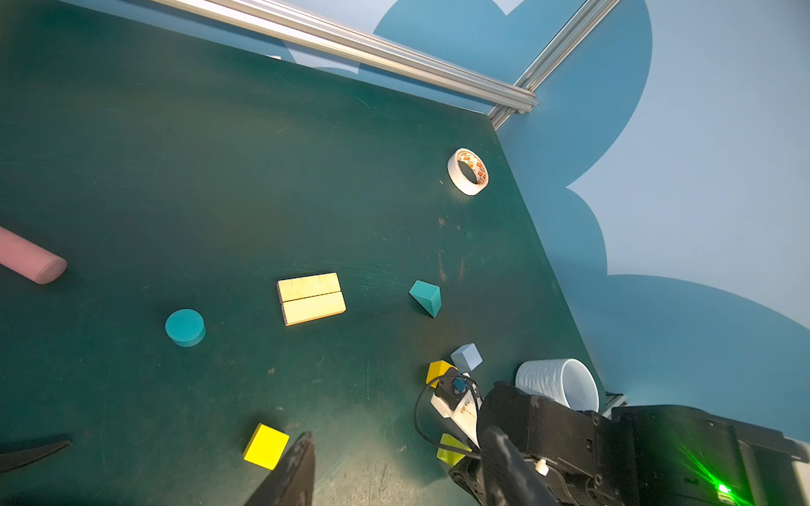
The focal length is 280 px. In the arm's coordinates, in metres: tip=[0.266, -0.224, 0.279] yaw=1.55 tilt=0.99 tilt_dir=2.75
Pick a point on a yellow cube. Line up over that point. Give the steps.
Yellow cube: at (268, 441)
Where the gripper would land: (276, 428)
Error right in the picture ≈ -0.010 m
Error up in the picture ≈ -0.010 m
Picture right, in the arm's axes = (cos(yaw), sin(yaw)) = (cos(1.55), sin(1.55)) = (0.021, 1.000)
Picture up, in the arm's axes = (-sin(yaw), cos(yaw)) = (-1.000, 0.021)
Move = error right × picture right + error up × picture up = -0.010 × (0.021, 1.000) + (-0.010) × (-1.000, 0.021) = (0.010, -0.010) m
Goal = tip + move = (0.266, -0.224) + (0.010, -0.010) = (0.276, -0.234) m
Distance to move = √(0.010² + (-0.010)²) = 0.014 m
Lined up already (within 0.02 m)? 0.014 < 0.02, so yes
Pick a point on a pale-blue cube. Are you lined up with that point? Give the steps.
Pale-blue cube: at (465, 357)
Where the gripper would land: (276, 428)
Error right in the picture ≈ 0.248 m
Error up in the picture ≈ 0.086 m
Picture right, in the arm's axes = (cos(yaw), sin(yaw)) = (cos(1.55), sin(1.55)) = (0.021, 1.000)
Picture up, in the arm's axes = (-sin(yaw), cos(yaw)) = (-1.000, 0.021)
Move = error right × picture right + error up × picture up = 0.248 × (0.021, 1.000) + 0.086 × (-1.000, 0.021) = (-0.081, 0.250) m
Goal = tip + move = (0.266, -0.224) + (-0.081, 0.250) = (0.185, 0.026) m
Distance to move = √((-0.081)² + 0.250²) = 0.263 m
Lined up (within 0.02 m)? 0.263 ≥ 0.02, so no
